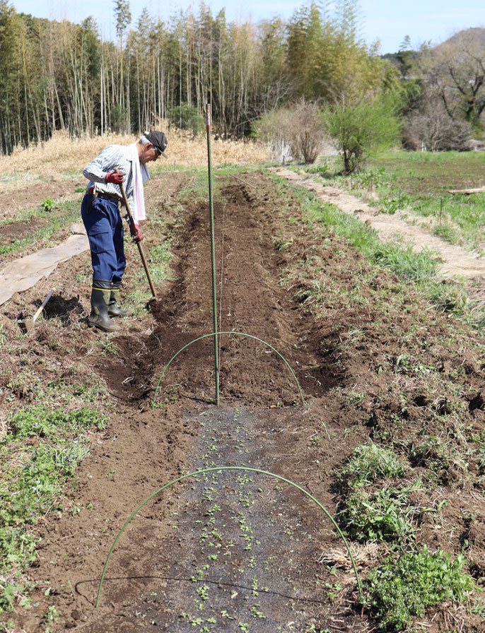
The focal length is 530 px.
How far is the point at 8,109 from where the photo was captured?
28328 millimetres

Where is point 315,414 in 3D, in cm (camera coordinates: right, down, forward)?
(55, 74, 402)

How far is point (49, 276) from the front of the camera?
21.1 ft

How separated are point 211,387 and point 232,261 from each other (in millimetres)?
3218

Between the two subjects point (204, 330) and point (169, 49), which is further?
point (169, 49)

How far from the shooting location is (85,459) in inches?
133

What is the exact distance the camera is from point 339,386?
14.4 ft

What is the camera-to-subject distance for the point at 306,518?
303 cm

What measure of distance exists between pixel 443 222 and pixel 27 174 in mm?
14519

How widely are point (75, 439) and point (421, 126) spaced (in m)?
32.6

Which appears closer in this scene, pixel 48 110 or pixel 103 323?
pixel 103 323

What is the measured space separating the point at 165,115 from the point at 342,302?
27304 mm

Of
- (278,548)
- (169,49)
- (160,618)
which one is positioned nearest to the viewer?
(160,618)

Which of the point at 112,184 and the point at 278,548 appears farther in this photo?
the point at 112,184

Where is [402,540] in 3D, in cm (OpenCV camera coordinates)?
(82, 115, 274)

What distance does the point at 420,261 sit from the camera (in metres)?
6.71

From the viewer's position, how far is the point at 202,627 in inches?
92.2

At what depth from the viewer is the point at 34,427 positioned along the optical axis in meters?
3.48

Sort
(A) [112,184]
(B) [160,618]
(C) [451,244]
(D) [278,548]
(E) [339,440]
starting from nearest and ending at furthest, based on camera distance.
1. (B) [160,618]
2. (D) [278,548]
3. (E) [339,440]
4. (A) [112,184]
5. (C) [451,244]

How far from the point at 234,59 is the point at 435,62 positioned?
55.4ft

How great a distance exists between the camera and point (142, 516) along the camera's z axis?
3018 mm

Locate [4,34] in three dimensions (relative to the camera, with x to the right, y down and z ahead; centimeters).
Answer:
(-1102, -1305, 2466)

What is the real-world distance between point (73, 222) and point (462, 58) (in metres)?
35.8
